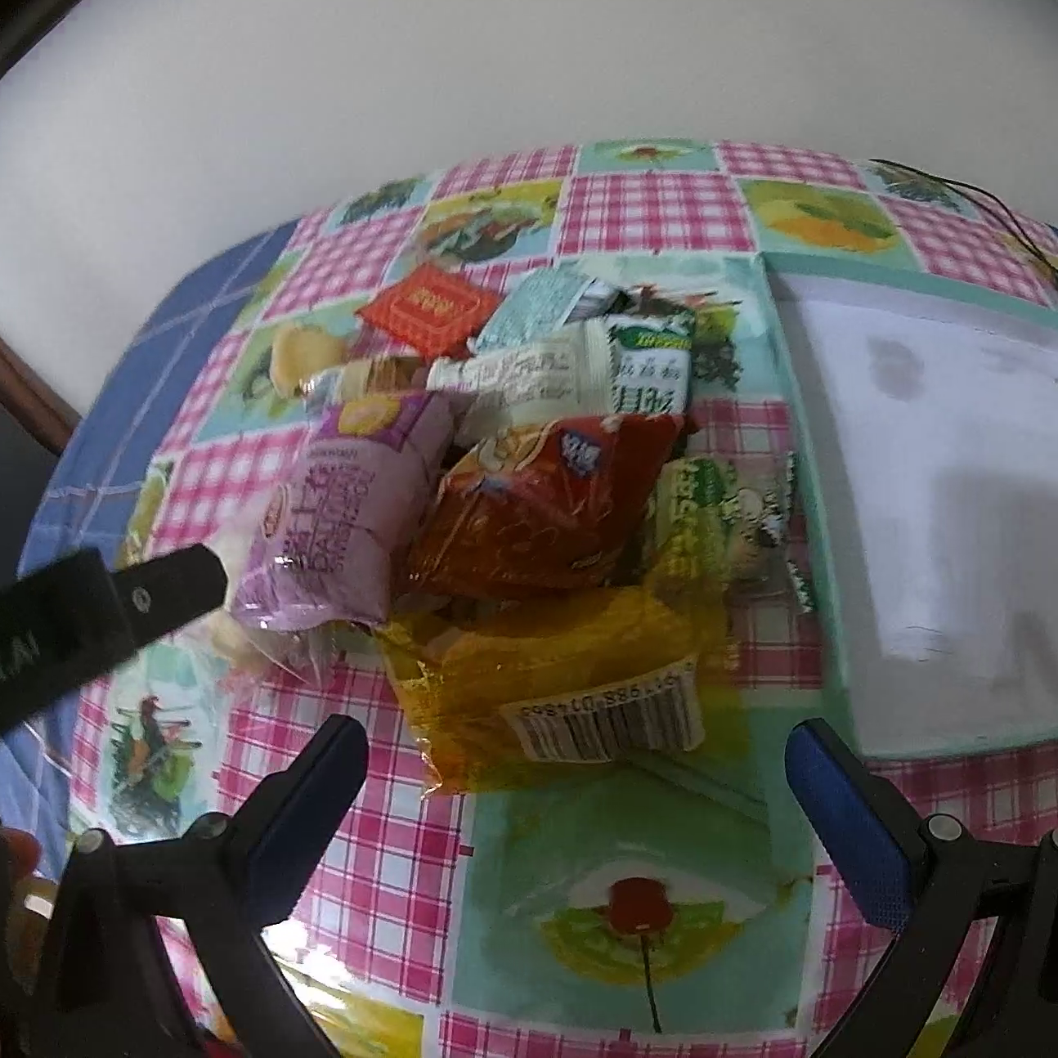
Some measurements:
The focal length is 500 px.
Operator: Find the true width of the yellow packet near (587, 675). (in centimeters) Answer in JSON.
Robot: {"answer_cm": 4.6}
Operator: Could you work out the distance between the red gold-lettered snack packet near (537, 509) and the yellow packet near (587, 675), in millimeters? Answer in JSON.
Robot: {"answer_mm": 44}
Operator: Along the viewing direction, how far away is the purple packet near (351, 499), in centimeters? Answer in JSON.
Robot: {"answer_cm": 13.4}
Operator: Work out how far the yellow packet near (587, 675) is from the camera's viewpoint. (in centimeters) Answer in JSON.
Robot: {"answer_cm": 12.1}
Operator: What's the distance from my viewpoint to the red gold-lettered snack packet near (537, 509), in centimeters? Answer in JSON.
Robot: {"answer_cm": 13.0}
